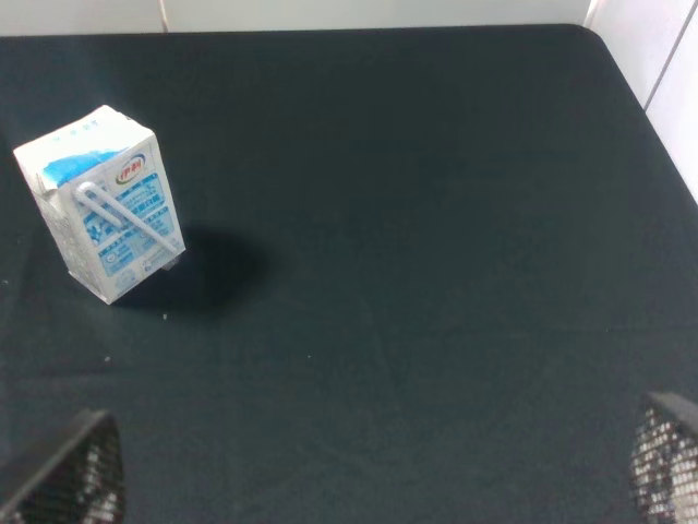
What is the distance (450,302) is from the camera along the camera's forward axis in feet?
1.474

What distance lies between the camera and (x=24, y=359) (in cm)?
40.4

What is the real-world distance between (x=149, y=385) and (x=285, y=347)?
83 millimetres

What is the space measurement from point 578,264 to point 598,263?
0.048 ft

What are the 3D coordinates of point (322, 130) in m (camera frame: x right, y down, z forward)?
(-0.024, -0.110, 0.554)

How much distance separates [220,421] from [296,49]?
37.7cm

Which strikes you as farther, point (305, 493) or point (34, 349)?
point (34, 349)

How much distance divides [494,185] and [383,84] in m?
0.150

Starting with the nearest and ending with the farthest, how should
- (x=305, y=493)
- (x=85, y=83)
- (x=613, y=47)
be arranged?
(x=305, y=493), (x=85, y=83), (x=613, y=47)

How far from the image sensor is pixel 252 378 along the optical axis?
40.5 cm

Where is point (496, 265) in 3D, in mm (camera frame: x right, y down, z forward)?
(103, 2, 472)

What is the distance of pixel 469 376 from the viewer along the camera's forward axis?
41.5cm

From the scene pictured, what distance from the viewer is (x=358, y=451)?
0.380 meters

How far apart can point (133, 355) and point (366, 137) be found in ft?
0.854

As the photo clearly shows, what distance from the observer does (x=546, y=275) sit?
18.48 inches

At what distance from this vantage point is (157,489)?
0.360 meters

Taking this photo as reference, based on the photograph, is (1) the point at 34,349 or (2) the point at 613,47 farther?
(2) the point at 613,47

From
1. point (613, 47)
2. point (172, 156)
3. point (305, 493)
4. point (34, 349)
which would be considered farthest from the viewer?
point (613, 47)

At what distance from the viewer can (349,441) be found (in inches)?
15.09

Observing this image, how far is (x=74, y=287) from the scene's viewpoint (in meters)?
0.440

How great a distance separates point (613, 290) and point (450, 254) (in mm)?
114

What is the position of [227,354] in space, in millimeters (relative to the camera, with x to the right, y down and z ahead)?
(-77, 57, 414)

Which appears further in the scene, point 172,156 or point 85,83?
point 85,83
